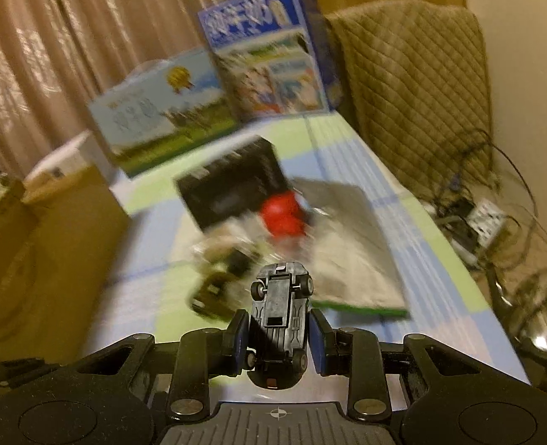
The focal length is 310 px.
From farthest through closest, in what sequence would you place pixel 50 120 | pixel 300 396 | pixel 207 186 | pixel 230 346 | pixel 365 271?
pixel 50 120, pixel 207 186, pixel 365 271, pixel 300 396, pixel 230 346

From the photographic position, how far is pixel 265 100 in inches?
24.54

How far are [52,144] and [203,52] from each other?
147.3 cm

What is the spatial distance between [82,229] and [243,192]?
0.760ft

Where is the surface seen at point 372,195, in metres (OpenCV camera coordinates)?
(0.119, -0.033, 0.366)

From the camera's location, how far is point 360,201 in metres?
0.323

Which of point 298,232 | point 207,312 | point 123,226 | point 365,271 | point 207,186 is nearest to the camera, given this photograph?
point 365,271

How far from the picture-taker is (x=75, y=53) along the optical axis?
44.95 inches

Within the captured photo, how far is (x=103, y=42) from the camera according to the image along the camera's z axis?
1197mm

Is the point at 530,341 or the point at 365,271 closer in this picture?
the point at 365,271

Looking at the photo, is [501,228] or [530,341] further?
[501,228]

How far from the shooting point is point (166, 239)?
0.431m

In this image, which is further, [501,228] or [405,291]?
[501,228]

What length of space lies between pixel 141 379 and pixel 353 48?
0.698 m

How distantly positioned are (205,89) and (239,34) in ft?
0.435

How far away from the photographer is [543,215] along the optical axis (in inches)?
22.74

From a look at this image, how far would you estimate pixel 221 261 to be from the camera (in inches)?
13.82

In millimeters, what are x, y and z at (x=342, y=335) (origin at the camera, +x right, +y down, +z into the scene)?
(23, 37, 97)

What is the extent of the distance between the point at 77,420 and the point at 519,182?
940mm

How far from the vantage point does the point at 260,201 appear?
39.7 cm

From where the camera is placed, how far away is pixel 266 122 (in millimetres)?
648

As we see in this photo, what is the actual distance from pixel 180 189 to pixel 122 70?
1.389 meters

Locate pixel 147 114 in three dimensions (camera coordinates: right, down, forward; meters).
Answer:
(-0.258, -0.223, 0.578)
